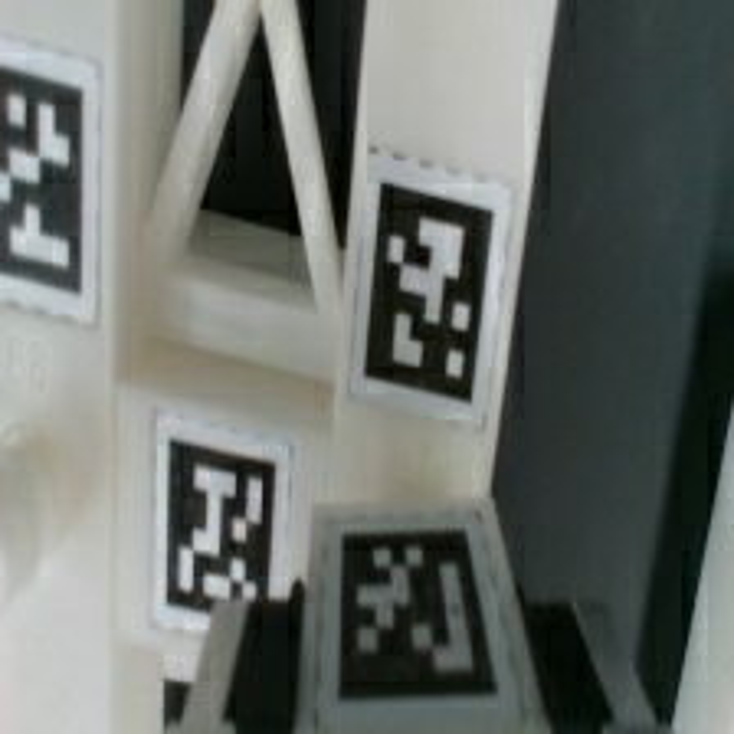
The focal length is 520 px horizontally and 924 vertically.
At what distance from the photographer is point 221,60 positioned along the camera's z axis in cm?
10.0

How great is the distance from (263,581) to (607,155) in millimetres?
149

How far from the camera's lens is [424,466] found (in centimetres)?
9.5

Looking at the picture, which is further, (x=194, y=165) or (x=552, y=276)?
(x=552, y=276)

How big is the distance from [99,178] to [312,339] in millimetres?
40

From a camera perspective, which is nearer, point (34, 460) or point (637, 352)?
point (34, 460)

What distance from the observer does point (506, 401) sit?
0.655ft

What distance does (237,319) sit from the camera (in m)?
0.10

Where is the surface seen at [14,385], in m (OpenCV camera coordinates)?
(-0.065, 0.002, 0.094)

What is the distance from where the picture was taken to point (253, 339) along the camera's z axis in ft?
0.33

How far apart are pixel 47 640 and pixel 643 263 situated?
19.3cm

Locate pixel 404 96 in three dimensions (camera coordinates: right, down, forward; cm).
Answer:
(0.5, -2.5, 8.6)

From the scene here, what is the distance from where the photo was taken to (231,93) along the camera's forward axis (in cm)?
10.5

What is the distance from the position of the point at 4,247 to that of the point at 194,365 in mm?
34

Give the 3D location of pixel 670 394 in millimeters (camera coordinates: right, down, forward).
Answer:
(114, 7, 198)

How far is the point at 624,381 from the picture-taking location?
198mm

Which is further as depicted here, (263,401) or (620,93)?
(620,93)

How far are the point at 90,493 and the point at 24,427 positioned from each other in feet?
0.04

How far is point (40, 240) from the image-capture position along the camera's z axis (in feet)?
0.30

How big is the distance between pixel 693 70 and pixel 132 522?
19.1 centimetres

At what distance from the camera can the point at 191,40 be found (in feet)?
0.58
